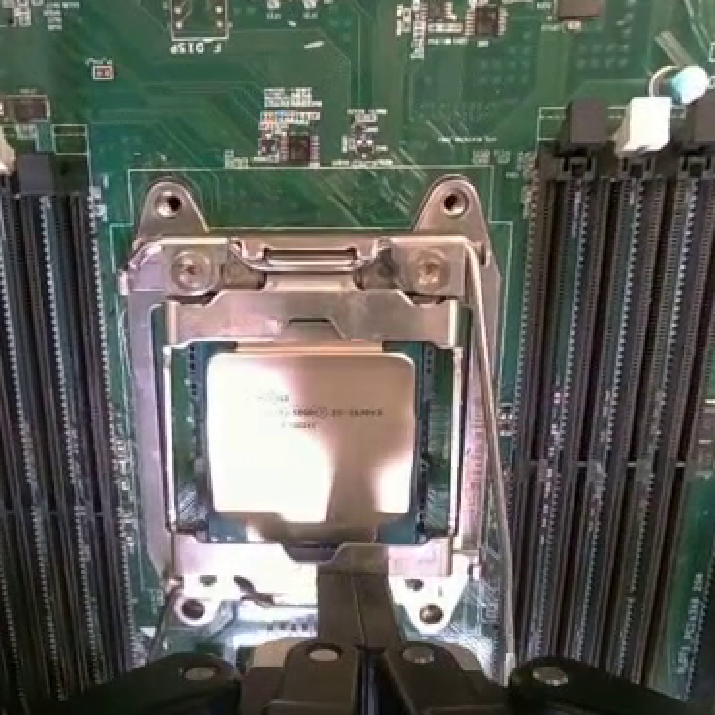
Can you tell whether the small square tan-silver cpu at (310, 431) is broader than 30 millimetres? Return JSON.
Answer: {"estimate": true}
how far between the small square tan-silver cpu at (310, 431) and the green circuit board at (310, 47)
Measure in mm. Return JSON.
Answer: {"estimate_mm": 74}
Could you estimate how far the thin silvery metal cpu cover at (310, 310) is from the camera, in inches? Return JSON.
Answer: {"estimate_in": 5.9}
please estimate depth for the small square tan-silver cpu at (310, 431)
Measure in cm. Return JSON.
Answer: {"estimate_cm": 15.7}
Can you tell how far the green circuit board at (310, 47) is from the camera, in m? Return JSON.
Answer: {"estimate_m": 0.141}
